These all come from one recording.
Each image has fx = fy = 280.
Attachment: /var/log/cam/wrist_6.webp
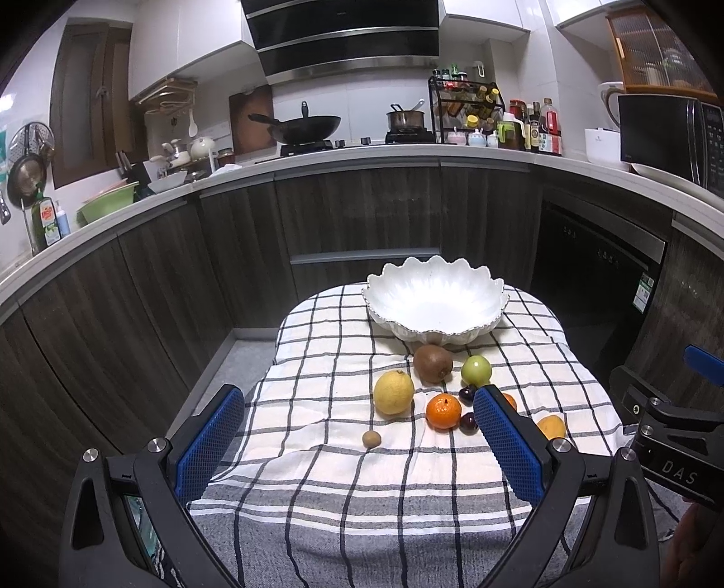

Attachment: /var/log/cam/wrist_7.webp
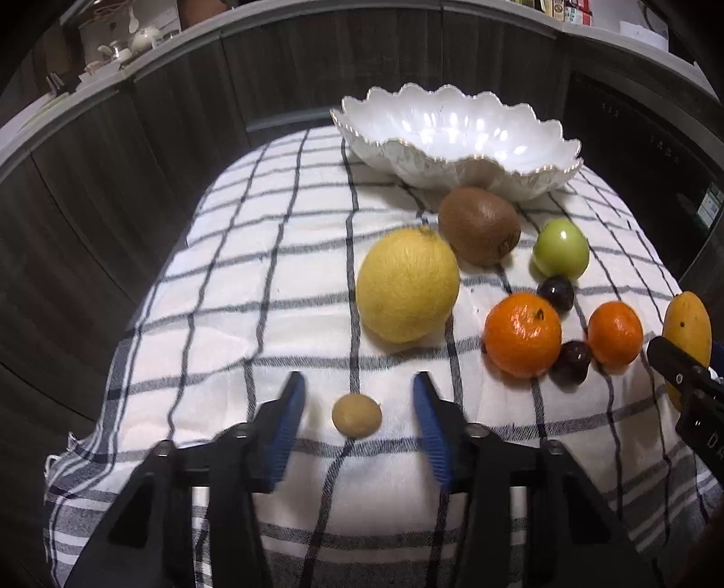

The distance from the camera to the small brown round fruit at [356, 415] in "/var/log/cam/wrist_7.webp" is 0.120 metres.
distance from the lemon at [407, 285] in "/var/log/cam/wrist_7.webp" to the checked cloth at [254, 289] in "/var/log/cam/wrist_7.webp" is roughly 0.122 metres
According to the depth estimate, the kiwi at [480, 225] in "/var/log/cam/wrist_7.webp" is 0.163 metres from the camera.
